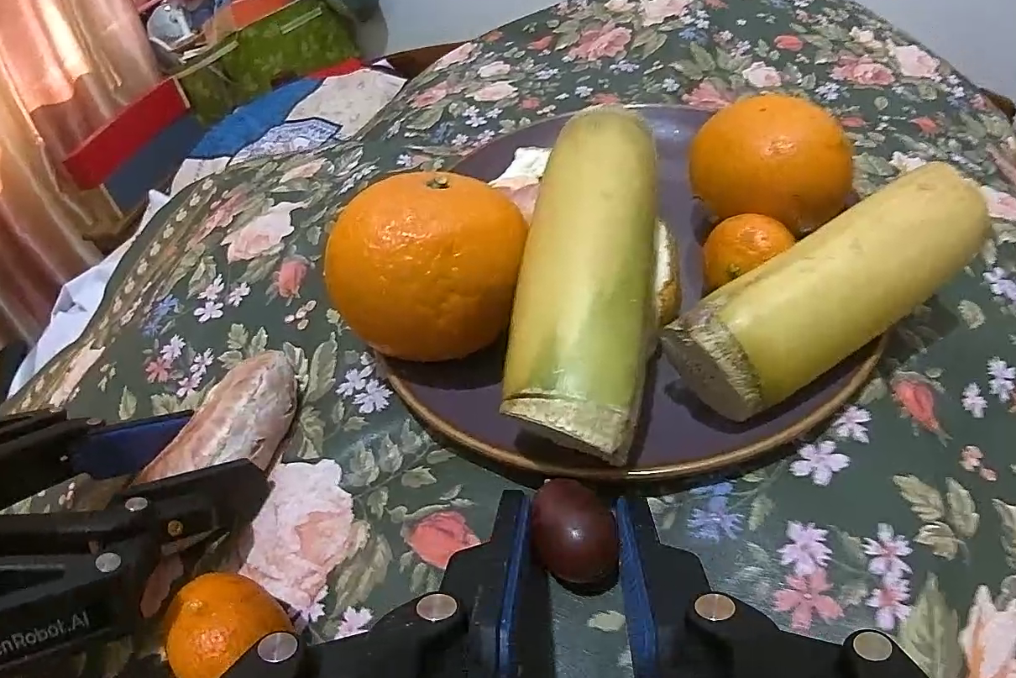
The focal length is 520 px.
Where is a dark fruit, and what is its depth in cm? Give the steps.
Pixel: (575, 537)
Endpoints: (574, 480), (574, 584)
Apparent size = 584 - 480 = 104 px
True size ≈ 2.4 cm
Distance from the camera = focal length * true size / apparent size = 520 * 2.4 / 104 = 12.0 cm
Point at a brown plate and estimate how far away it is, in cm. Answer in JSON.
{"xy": [683, 438], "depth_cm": 13.3}
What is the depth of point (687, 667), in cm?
6.8
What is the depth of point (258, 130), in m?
0.743
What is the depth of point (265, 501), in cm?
14.4
